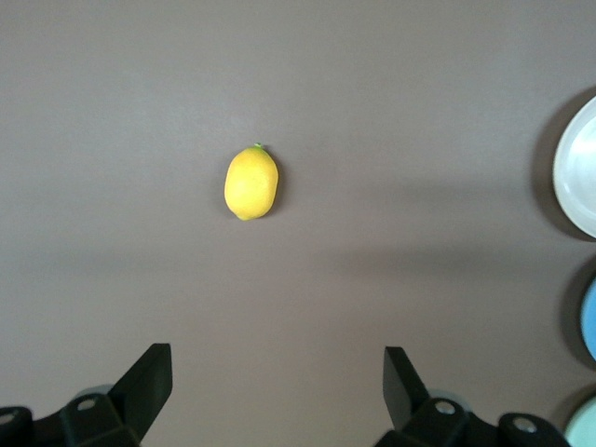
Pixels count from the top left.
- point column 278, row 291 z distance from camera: 50.0cm.
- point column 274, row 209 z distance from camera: 47.8cm.
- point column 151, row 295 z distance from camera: 50.9cm.
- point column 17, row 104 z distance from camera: 46.5cm.
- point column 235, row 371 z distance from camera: 52.6cm.
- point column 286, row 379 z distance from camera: 52.5cm.
